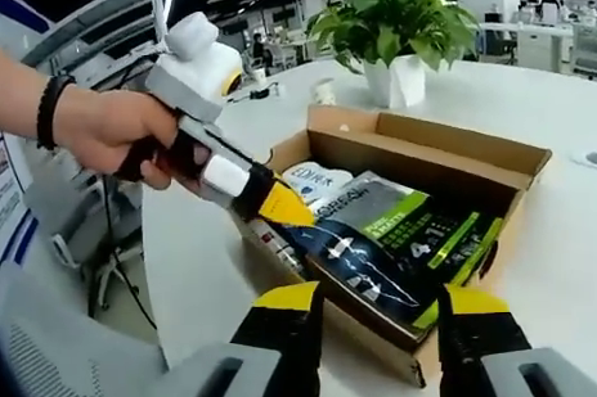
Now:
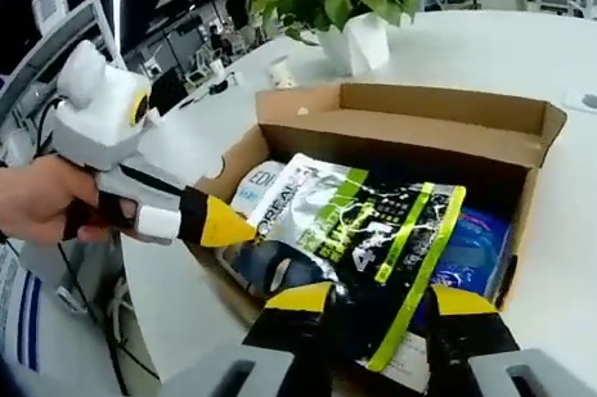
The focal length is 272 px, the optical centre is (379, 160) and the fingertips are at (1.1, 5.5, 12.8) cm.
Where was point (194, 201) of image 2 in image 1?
[263, 171]
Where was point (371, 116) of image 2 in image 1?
[401, 142]
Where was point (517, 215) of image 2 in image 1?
[502, 221]
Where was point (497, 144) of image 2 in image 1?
[498, 174]
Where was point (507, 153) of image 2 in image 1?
[504, 179]
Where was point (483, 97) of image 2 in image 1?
[497, 140]
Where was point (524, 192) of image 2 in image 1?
[510, 205]
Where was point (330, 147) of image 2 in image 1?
[367, 157]
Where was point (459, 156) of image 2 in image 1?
[464, 174]
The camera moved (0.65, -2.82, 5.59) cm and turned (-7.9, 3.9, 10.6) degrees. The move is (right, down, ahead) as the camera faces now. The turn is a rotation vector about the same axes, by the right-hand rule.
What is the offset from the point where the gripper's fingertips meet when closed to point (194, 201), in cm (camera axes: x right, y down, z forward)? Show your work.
Same point in image 1: (263, 171)
Lens distortion: too large to triangulate
Depth ≈ 16.1 cm
Right of the camera ≈ -13.2 cm
Down from the camera ≈ 2.9 cm
From the fingertips = (right, down, depth) - fingertips = (-13.2, 2.9, 16.1) - (1.1, 5.5, 12.8) = (-14.3, -2.6, 3.3) cm
If I closed now, would that point be between the fingertips? no
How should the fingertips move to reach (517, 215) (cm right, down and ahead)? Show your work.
Same point in image 1: (502, 221)
Lens distortion: significant, but it mostly cancels in the depth
With the camera's turn undone = (502, 221) rotated by (7.9, -3.9, -10.6) degrees = (484, 161)
Shift in y = 161 - 215 = -54 px
Pixels from centre = 161 - 160 = 1 px
Depth = (focal length * move down - pixels from centre * move ahead) / shift = (272 * (-2.82) - 1 * 5.59) / (-54) = (-767.04 - 5.59) / (-54) = -772.63 / (-54) = 14.3 cm
Right of the camera ≈ 8.1 cm
Down from the camera ≈ 3.2 cm
From the fingertips = (right, down, depth) - fingertips = (8.1, 3.2, 14.3) - (1.1, 5.5, 12.8) = (7.0, -2.3, 1.5) cm
If I closed now, would that point be between the fingertips? no
